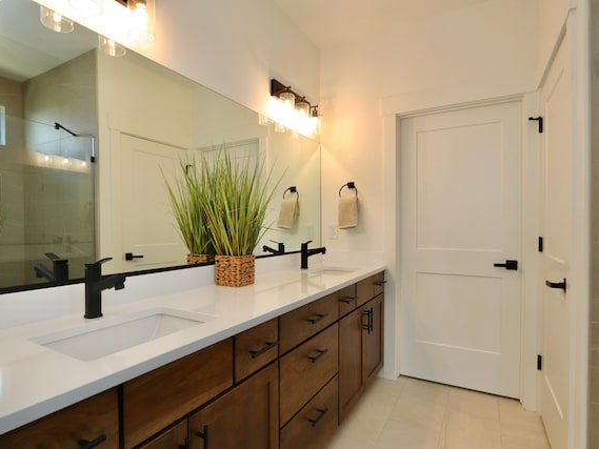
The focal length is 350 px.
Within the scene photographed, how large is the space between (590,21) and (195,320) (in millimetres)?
1769

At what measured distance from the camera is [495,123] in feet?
7.83

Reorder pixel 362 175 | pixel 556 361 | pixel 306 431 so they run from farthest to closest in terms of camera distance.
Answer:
1. pixel 362 175
2. pixel 556 361
3. pixel 306 431

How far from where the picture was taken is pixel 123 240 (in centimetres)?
136

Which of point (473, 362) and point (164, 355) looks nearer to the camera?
point (164, 355)

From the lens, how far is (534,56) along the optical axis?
220cm

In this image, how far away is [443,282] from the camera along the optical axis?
8.37 feet

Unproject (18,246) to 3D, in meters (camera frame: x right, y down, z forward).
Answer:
(-0.85, 0.07, 1.03)

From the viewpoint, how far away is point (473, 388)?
2.45 meters

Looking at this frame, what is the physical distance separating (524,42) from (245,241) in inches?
84.1

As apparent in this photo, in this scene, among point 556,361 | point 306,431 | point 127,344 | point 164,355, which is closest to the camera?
point 164,355

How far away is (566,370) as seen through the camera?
1.53 metres

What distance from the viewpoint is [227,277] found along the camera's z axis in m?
1.67

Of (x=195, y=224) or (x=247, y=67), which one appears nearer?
(x=195, y=224)

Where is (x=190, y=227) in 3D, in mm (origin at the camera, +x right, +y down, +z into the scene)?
(-527, 15, 1661)

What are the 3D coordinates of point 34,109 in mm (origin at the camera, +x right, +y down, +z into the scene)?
(-822, -355, 1058)

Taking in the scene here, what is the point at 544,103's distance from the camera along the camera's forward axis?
81.4 inches

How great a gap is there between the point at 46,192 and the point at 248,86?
4.41ft

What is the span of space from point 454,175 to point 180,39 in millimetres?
1950

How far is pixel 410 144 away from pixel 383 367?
1690mm

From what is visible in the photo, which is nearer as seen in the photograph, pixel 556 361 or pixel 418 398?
pixel 556 361

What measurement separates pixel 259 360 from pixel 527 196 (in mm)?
1992

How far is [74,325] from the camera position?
996 millimetres
